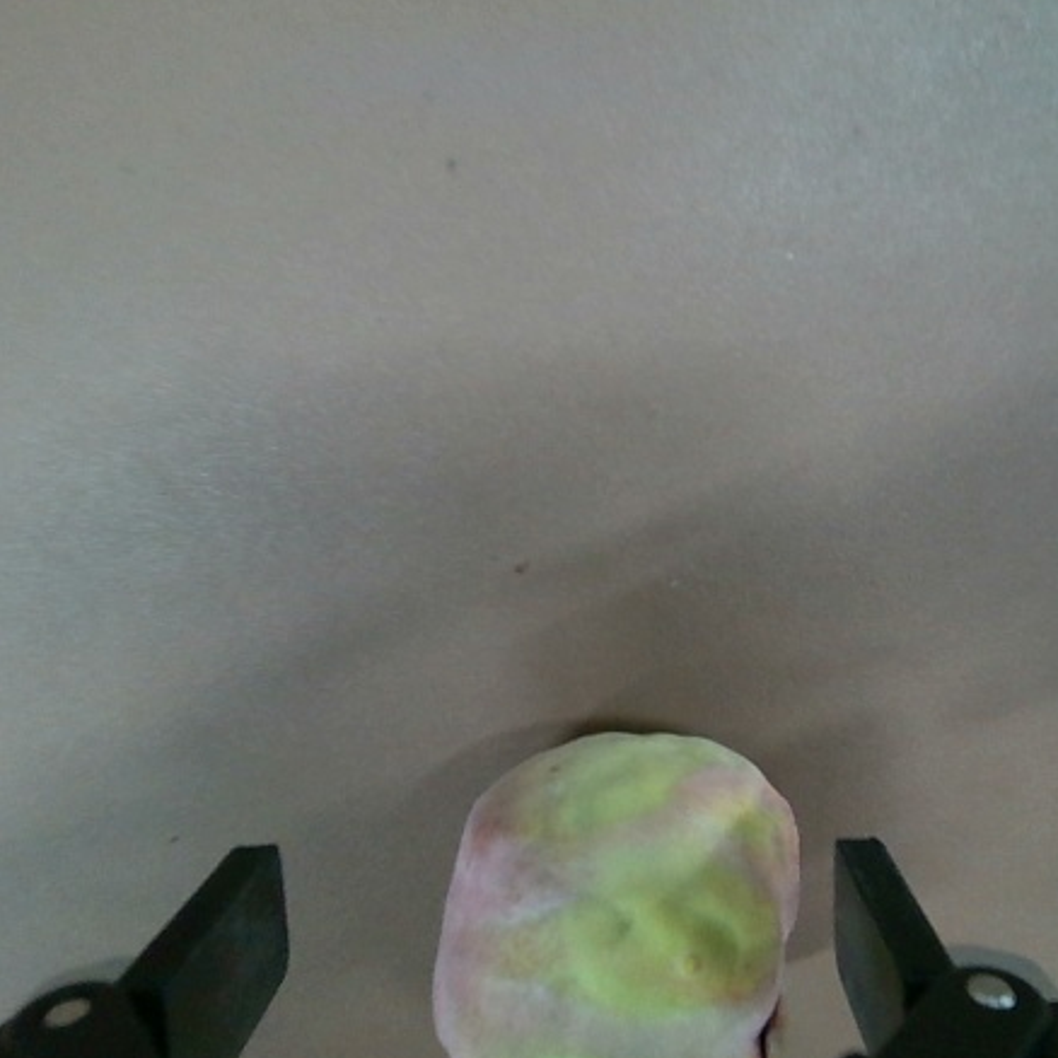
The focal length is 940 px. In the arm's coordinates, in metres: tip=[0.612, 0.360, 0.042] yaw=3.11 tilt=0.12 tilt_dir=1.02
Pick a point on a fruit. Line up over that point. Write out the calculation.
Fruit: pixel (617, 923)
Going straight down, the gripper lands at: (560, 858)
Error right in the picture ≈ 0.010 m
Error up in the picture ≈ -0.004 m
Picture right, in the arm's axes = (cos(yaw), sin(yaw)) = (cos(3.11), sin(3.11)) = (-1.000, 0.032)
Picture up, in the arm's axes = (-sin(yaw), cos(yaw)) = (-0.032, -1.000)
Move = error right · picture right + error up · picture up = 0.010 · (-1.000, 0.032) + (-0.004) · (-0.032, -1.000) = (-0.010, 0.004) m
Goal = tip + move = (0.612, 0.360) + (-0.010, 0.004) = (0.602, 0.364) m
Length of the move = √((-0.010)² + 0.004²) = 0.011 m
Already lined up (within 0.02 m)? 0.011 < 0.02, so yes
